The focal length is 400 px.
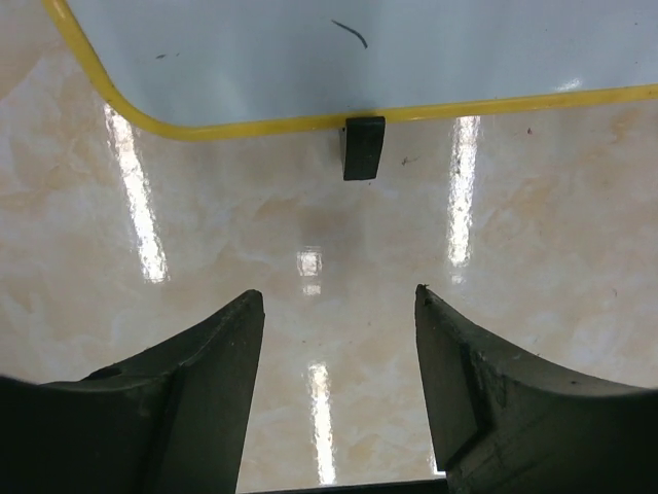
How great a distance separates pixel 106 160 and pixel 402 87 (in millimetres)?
124

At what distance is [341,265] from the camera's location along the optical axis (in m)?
0.190

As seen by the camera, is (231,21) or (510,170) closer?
(231,21)

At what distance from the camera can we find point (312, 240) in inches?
7.27

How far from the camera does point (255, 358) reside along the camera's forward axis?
0.134 meters

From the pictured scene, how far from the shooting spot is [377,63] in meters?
0.125

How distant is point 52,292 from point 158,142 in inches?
3.60

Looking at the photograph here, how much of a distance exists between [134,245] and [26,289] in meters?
0.058

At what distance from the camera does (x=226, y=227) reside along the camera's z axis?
180 millimetres

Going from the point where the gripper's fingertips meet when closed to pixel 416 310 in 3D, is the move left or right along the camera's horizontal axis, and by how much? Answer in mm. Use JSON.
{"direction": "right", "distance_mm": 27}

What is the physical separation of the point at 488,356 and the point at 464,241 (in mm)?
114

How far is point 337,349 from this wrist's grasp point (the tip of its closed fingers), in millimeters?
67

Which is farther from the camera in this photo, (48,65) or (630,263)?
(630,263)

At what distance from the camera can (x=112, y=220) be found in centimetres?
17.6

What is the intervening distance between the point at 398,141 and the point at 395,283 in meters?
0.067

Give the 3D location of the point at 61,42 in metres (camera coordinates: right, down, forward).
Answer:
(-0.103, -0.077, 0.150)

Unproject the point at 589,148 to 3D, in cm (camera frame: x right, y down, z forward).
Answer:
(11.3, -4.4, 17.5)

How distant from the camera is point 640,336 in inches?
8.47

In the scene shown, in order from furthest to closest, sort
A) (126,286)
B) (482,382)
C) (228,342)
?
(126,286) > (228,342) > (482,382)

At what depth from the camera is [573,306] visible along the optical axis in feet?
0.674

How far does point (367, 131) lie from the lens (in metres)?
0.135

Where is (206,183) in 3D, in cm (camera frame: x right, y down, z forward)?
(-5.5, -2.7, 17.2)

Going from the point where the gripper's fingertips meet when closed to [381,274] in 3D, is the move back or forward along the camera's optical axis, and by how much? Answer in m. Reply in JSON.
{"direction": "forward", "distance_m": 0.044}

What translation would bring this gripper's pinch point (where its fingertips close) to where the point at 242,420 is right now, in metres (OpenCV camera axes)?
(-0.028, 0.032, -0.032)

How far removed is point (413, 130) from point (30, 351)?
21.4 cm

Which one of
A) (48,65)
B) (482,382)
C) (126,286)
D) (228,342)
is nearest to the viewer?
(482,382)

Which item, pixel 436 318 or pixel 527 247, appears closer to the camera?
pixel 436 318
